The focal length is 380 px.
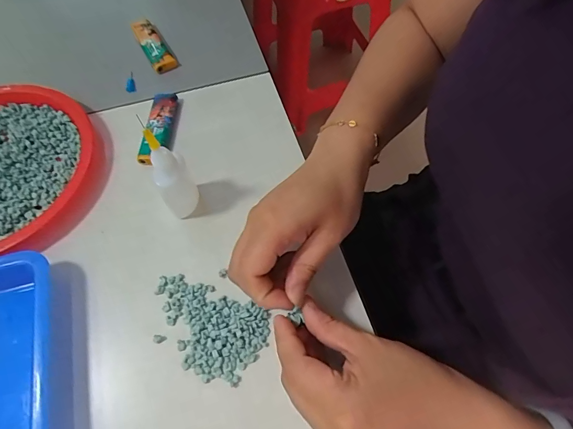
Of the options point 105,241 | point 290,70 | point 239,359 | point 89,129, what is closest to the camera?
point 239,359

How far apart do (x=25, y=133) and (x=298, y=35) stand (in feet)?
2.766

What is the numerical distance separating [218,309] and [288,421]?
87mm

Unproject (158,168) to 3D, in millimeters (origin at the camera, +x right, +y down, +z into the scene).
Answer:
(-89, -32, 262)

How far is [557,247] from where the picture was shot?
0.225m

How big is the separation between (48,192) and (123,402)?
0.184 meters

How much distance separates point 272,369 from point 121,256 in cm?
14.9

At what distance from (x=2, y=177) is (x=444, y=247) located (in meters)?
0.372

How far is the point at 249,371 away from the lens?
255mm

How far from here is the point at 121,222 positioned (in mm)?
312

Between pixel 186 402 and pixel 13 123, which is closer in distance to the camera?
pixel 186 402

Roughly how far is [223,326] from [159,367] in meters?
0.050

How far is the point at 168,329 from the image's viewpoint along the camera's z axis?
0.270 meters

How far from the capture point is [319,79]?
1482 mm

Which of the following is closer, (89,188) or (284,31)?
(89,188)

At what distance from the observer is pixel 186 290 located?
0.919ft

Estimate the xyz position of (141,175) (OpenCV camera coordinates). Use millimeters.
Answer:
(-126, -35, 330)

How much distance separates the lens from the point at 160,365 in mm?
258

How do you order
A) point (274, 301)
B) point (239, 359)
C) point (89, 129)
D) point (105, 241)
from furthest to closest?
point (89, 129) → point (105, 241) → point (239, 359) → point (274, 301)

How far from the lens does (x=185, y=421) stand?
24.1 centimetres

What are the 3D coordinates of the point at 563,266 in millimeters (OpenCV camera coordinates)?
(165, 31, 224)

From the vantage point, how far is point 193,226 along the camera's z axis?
31.1cm
